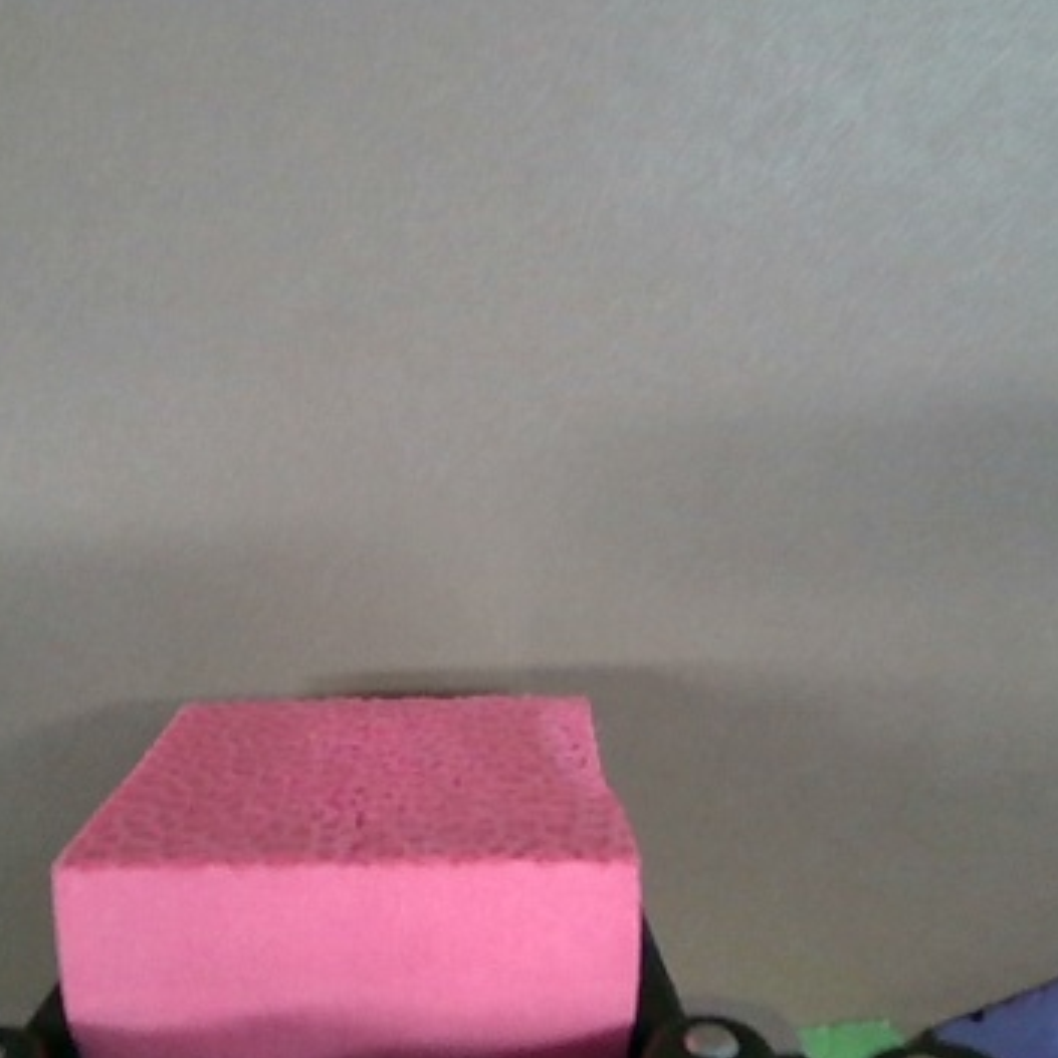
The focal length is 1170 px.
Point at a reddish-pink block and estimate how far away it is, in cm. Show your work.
Position in the image: (351, 917)
Endpoints: (61, 958), (637, 958)
Size in pixels = 637 - 61 = 576 px
True size ~ 5.7 cm
Depth = focal length * true size / size in pixels = 1170 * 5.7 / 576 = 11.6 cm
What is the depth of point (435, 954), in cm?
11.3
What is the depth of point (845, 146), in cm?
19.2
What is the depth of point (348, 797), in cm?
13.3
